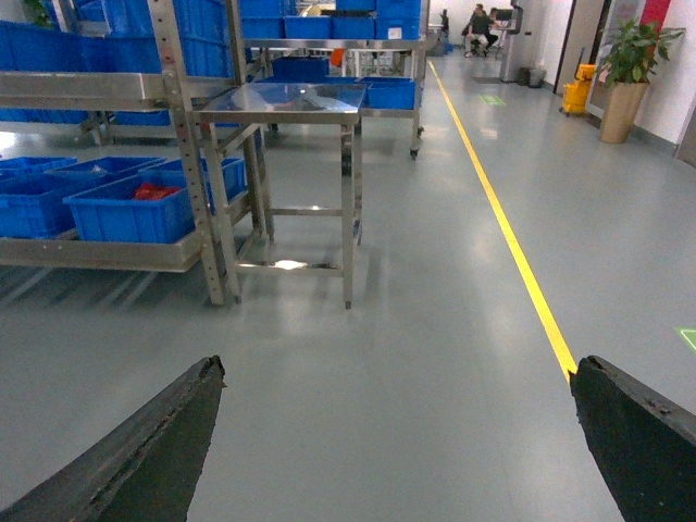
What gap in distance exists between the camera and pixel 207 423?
0.297 ft

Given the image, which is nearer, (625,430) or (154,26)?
(625,430)

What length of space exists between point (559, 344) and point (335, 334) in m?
0.833

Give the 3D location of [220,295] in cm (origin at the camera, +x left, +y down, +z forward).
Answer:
(54.2, 9.8, 176.3)

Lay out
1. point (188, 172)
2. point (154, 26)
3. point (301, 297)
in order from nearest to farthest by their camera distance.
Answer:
point (154, 26)
point (188, 172)
point (301, 297)

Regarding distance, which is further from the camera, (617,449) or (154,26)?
(154,26)

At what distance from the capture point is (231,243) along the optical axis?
1679mm

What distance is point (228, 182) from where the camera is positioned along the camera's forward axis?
2103 mm

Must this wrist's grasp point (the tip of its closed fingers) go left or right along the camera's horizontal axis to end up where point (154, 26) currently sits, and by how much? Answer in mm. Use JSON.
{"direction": "left", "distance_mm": 582}

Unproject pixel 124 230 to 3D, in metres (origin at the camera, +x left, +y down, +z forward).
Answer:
(0.793, -0.142, 1.501)

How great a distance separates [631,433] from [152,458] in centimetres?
8.6

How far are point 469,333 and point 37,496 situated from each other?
5.537 feet

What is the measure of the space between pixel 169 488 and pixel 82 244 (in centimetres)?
171.3

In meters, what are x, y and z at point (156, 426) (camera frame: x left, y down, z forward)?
(0.034, 0.026, 0.074)

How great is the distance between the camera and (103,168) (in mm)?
2299

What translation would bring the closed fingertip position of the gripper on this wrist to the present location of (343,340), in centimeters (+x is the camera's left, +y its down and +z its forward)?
(5.1, 23.7, 152.3)

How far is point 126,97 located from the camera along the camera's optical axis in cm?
123.1

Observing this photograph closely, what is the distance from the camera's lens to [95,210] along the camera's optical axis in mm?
1477

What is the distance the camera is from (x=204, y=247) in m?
1.639

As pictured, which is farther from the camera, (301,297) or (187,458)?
(301,297)

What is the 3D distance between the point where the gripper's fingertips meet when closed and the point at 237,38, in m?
2.066

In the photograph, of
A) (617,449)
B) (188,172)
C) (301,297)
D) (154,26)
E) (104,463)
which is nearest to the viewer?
(104,463)

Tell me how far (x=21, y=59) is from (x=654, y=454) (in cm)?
189.5

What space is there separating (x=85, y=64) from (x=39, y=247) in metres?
0.745

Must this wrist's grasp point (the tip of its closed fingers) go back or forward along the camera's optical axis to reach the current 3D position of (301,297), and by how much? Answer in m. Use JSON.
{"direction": "forward", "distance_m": 1.772}

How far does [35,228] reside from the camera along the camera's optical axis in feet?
5.178

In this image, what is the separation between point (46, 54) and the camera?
1511 mm
